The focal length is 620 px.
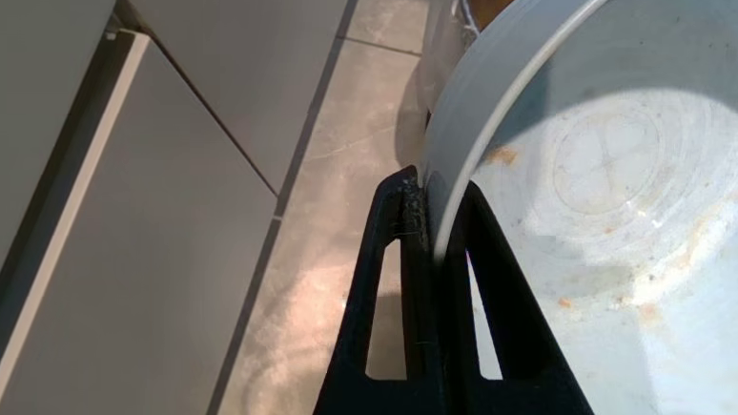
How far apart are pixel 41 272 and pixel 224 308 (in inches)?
10.70

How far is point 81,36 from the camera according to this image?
0.944 feet

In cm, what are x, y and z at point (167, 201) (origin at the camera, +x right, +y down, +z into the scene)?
(-13.2, -0.3, 40.8)

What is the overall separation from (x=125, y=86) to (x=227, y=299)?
0.29 metres

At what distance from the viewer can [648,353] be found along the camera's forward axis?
0.625ft

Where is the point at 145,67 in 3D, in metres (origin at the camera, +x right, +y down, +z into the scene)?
(-0.122, -0.076, 0.340)

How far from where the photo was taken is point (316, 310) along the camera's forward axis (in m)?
0.70

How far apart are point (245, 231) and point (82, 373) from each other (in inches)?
8.78

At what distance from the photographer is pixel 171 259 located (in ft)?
1.44

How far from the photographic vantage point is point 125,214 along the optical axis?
36.4cm

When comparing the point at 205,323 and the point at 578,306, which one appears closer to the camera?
the point at 578,306

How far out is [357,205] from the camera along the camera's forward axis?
2.347ft

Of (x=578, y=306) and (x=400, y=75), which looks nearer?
(x=578, y=306)

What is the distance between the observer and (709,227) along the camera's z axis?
18.8cm

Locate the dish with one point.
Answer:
(696,185)

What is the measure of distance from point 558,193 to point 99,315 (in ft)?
0.97

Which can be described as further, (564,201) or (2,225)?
(2,225)

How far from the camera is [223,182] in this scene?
490 millimetres
